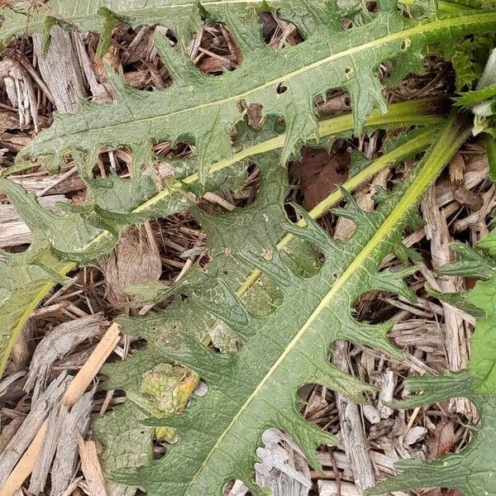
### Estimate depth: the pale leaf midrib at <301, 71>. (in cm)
I'd estimate 50.2cm.

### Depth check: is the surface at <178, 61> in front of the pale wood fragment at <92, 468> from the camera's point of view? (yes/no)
yes

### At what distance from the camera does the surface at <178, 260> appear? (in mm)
It's roughly 629mm from the lens.

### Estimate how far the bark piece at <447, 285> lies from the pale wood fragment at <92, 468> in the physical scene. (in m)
The distance is about 0.230m.

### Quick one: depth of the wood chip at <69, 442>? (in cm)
Roughly 60.4cm.

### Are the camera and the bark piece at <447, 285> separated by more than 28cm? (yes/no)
yes

